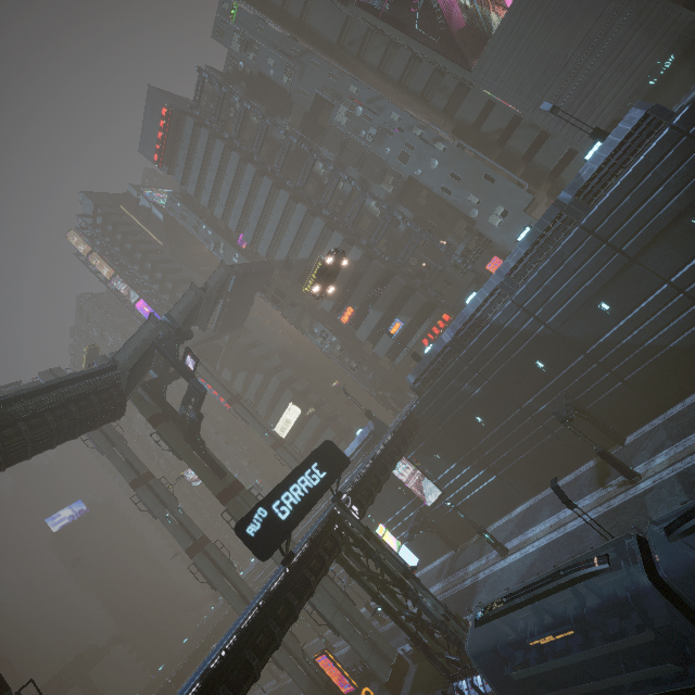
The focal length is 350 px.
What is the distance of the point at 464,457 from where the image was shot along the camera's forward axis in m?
30.4

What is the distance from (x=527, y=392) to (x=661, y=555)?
56.2 feet

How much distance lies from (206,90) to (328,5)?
19.7 metres

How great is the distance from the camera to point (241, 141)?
45625 mm

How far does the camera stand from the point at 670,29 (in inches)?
982

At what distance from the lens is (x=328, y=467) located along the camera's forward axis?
1980cm

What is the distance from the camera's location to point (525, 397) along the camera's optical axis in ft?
87.4

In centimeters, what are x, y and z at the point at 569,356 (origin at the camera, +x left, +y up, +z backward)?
(-1557, -65, -2436)

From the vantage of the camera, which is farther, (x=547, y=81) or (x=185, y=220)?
(x=185, y=220)

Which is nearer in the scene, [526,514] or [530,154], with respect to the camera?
[526,514]

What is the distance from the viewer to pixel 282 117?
4344cm

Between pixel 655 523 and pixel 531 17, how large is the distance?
3728cm

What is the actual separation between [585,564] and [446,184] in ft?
114

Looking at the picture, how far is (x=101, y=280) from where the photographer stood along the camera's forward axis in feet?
224

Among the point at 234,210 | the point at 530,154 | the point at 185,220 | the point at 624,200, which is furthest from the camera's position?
the point at 185,220

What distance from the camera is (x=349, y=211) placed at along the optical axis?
43.4 meters

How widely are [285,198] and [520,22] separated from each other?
27492 millimetres

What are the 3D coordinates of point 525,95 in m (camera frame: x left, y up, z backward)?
(-15.30, 21.75, -29.94)

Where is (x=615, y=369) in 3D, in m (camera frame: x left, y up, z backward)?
(-17.79, -1.48, -23.09)

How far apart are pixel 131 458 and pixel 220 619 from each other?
4003cm

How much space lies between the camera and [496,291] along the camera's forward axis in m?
25.7

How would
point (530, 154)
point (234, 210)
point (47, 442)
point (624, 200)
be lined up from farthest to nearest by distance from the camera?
point (234, 210)
point (530, 154)
point (47, 442)
point (624, 200)

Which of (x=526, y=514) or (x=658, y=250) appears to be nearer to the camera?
(x=658, y=250)
